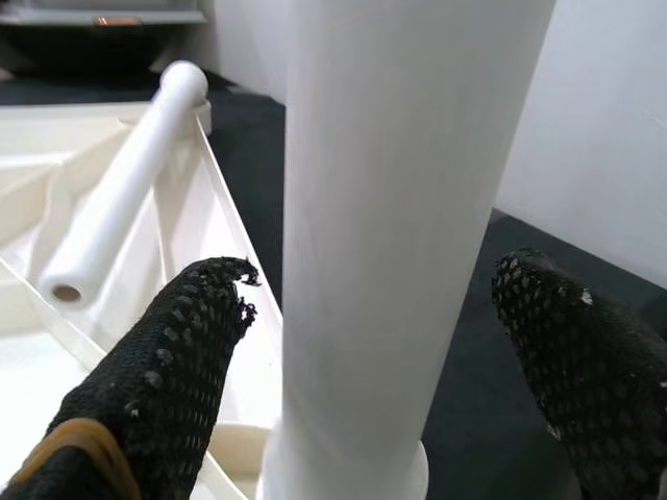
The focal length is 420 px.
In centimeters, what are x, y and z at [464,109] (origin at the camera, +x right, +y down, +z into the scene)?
(1.9, -2.0, 6.3)

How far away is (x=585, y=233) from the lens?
1.227 ft

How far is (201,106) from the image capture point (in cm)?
43.9

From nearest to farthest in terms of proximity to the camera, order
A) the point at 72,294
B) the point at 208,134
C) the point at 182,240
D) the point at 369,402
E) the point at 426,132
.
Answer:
the point at 426,132 < the point at 369,402 < the point at 72,294 < the point at 182,240 < the point at 208,134

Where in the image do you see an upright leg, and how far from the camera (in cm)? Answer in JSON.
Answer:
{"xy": [406, 209], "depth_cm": 6.9}

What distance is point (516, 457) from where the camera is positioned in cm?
17.5

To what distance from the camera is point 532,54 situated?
6.4 centimetres

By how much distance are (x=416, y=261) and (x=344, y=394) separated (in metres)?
0.033

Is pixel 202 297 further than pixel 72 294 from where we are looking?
No

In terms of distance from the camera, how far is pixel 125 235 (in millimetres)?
226

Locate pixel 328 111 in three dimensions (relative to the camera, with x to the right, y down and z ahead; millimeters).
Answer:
(-1, -21, 65)

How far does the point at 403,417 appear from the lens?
9.4 cm

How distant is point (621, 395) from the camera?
0.203 feet

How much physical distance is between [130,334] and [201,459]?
0.080 ft

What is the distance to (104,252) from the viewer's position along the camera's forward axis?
204 millimetres

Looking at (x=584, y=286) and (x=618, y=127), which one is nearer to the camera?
(x=584, y=286)

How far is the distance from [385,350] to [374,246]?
0.023 metres
